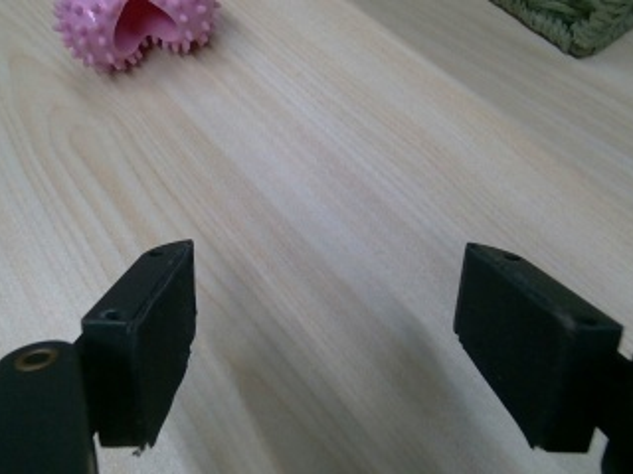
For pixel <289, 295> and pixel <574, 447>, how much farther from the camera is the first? 57 mm
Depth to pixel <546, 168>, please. 144 mm
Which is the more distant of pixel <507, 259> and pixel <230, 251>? pixel <230, 251>
